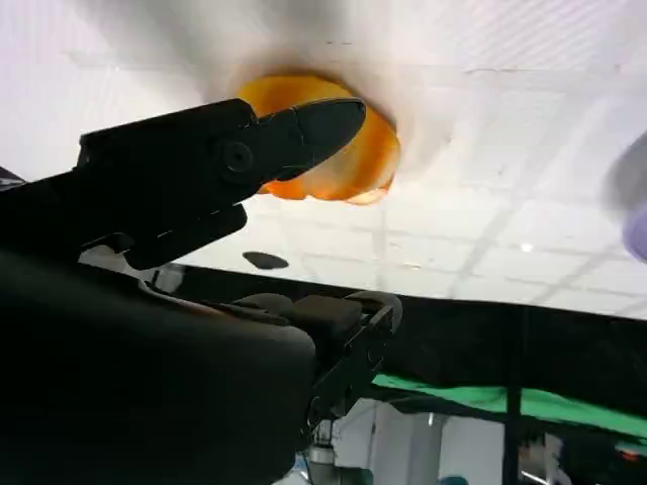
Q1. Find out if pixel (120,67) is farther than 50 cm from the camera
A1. No.

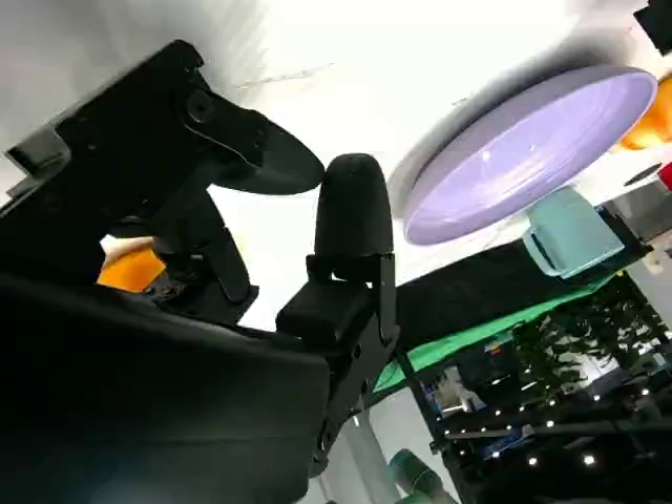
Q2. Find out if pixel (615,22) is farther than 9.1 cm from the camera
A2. Yes.

